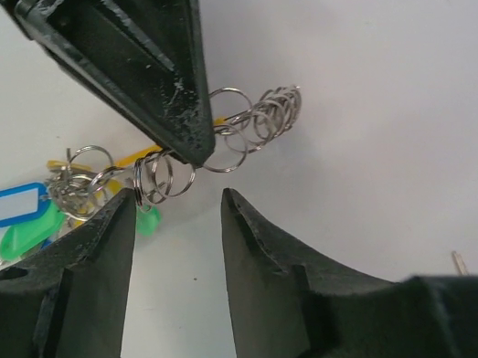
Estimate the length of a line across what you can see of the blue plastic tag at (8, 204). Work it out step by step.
Physical span ≈ 2.1 cm
Edge pixels: (5, 190), (13, 224)
Span in the image = √((13 − 5)² + (224 − 190)²) = 35 px
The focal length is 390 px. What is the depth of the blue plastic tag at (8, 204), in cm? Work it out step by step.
Depth = focal length × physical span / span in the image = 390 × 2.1 / 35 = 23.4 cm
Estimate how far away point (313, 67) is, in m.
0.318
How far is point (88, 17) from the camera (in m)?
0.140
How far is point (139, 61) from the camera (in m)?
0.147
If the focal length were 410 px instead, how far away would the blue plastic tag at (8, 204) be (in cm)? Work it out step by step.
Depth = focal length × physical span / span in the image = 410 × 2.1 / 35 = 24.6 cm
